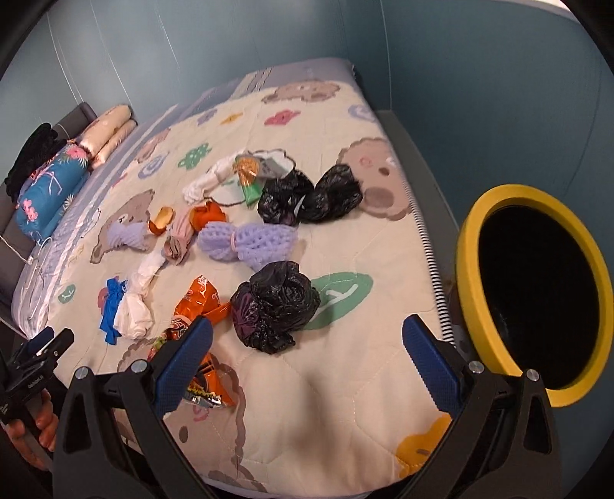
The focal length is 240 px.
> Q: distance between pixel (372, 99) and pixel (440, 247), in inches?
about 50.3 in
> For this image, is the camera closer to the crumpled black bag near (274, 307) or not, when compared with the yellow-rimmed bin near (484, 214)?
yes
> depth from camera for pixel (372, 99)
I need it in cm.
about 144.3 cm
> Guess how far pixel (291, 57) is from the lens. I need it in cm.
about 121.1 cm
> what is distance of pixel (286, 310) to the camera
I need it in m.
about 0.174 m
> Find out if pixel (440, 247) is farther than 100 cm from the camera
no
